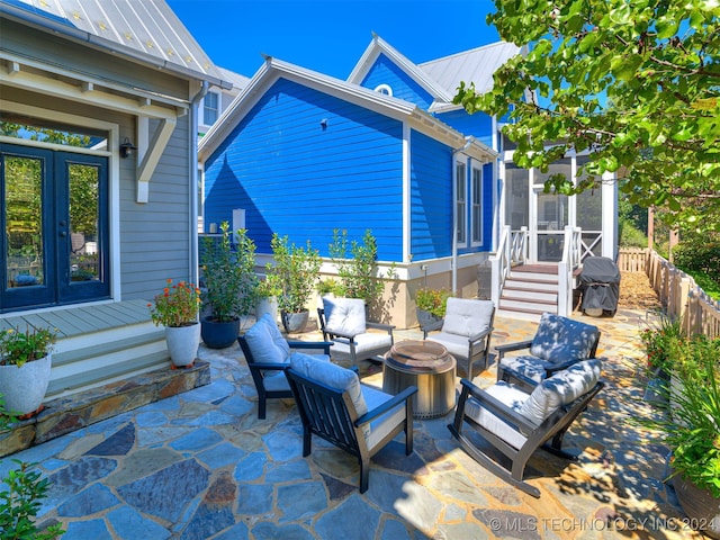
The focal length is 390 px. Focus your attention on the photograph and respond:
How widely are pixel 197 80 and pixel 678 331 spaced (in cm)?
790

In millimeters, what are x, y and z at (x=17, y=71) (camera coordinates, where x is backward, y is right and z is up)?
(-3781, -3359, 1947)

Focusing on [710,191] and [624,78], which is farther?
[710,191]

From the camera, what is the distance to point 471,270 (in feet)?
35.6

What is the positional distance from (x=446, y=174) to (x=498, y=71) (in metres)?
6.86

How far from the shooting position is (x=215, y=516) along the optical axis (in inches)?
106

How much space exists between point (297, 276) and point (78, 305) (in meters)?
3.73

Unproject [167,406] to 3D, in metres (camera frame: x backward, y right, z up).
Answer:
(-4.31, -2.16, -1.53)

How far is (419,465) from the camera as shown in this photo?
3314 mm

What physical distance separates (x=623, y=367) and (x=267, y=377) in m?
5.12

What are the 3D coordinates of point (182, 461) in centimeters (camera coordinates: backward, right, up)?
(-329, -151, -164)

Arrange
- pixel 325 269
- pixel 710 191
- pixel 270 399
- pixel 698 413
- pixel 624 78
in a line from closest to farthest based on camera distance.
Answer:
pixel 624 78 < pixel 698 413 < pixel 710 191 < pixel 270 399 < pixel 325 269

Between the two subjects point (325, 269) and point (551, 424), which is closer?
point (551, 424)

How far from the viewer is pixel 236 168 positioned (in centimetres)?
1083

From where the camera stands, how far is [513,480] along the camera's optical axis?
3047 millimetres

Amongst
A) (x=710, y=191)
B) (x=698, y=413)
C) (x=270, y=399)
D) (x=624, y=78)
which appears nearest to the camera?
(x=624, y=78)

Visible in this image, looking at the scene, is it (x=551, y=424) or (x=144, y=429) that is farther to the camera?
(x=144, y=429)

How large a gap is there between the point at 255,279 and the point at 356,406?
16.3 feet

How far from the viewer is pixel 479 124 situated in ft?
37.4

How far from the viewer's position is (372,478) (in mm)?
3119

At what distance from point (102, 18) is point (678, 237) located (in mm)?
17897

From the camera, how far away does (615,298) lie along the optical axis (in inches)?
337

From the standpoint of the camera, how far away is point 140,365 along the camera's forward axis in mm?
4574
